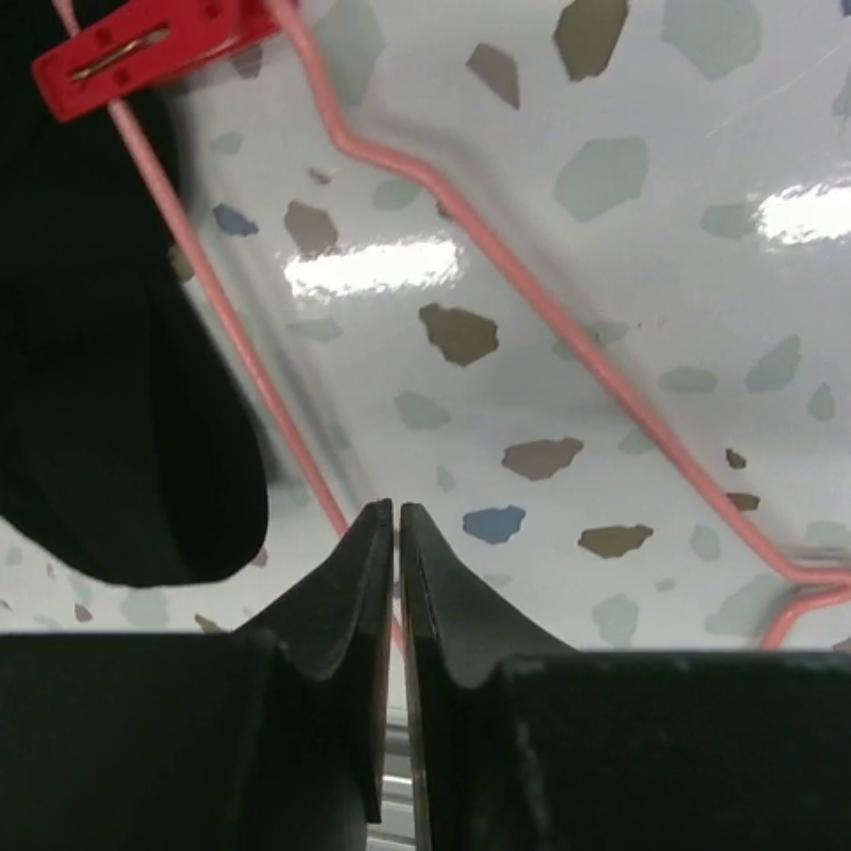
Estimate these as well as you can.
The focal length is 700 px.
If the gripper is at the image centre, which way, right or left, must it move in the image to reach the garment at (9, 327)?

Left.

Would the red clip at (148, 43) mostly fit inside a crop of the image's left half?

Yes.

